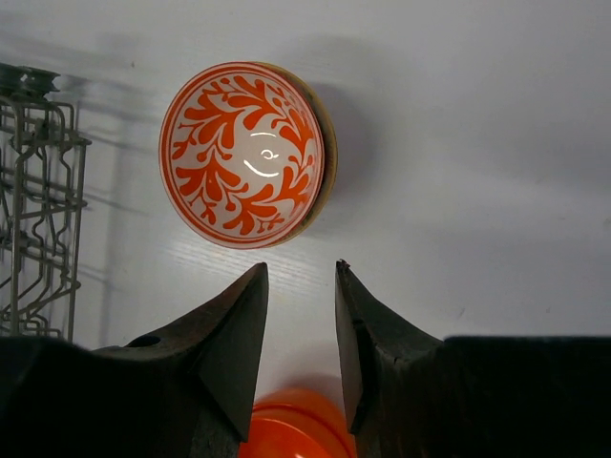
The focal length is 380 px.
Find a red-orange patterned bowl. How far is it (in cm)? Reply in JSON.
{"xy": [242, 142], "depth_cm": 27.7}
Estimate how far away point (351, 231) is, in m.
0.307
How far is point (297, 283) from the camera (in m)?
0.327
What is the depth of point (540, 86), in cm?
25.5
